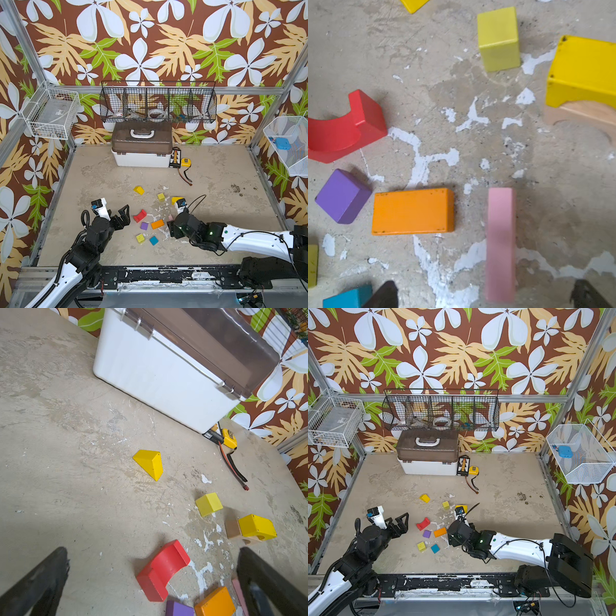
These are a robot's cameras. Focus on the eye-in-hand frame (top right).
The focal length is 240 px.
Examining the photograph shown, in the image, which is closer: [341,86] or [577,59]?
[577,59]

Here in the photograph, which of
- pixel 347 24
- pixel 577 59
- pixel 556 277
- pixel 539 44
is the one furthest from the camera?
pixel 347 24

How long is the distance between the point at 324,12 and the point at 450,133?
0.692ft

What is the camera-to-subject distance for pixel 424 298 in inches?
6.79

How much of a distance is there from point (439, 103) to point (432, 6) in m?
0.101

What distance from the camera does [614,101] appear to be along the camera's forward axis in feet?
0.389

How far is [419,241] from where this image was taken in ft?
0.606

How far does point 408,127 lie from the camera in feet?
0.703

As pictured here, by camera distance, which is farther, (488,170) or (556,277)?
(488,170)

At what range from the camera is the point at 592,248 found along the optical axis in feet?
0.490

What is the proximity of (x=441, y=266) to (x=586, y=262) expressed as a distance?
0.098m

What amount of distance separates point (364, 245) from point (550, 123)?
6.63 inches

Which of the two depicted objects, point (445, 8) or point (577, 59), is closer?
point (577, 59)

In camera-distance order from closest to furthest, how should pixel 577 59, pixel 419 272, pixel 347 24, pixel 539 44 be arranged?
1. pixel 577 59
2. pixel 419 272
3. pixel 539 44
4. pixel 347 24

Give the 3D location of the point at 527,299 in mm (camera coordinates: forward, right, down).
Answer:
(153, 43, 89)

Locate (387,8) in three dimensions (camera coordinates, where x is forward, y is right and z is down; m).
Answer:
(0.261, -0.076, -0.141)

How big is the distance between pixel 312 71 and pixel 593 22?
0.892 ft

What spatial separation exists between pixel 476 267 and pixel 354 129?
0.478 feet

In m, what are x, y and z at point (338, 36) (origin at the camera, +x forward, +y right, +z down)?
(0.270, -0.127, -0.115)

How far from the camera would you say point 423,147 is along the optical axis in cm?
20.5

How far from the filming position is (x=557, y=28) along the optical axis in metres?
0.200

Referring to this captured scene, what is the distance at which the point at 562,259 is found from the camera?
15.3 cm

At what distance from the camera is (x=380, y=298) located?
0.084 m
